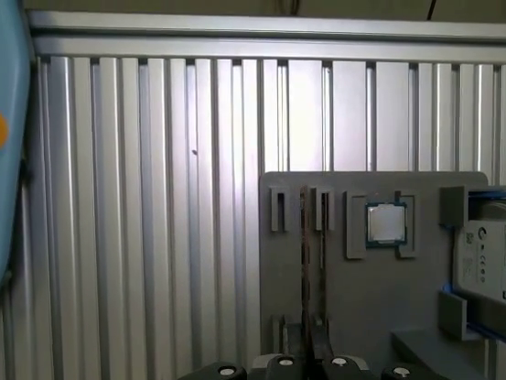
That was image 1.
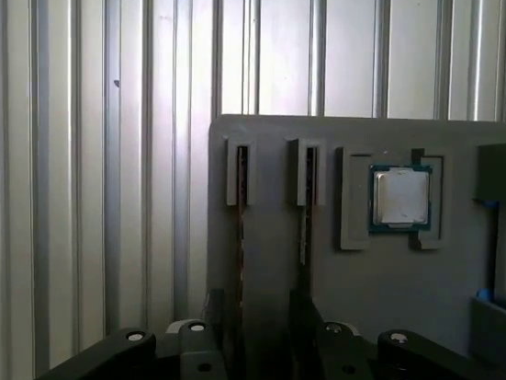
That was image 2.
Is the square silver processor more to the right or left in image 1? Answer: Right.
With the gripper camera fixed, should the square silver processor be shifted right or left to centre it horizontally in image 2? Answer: Left.
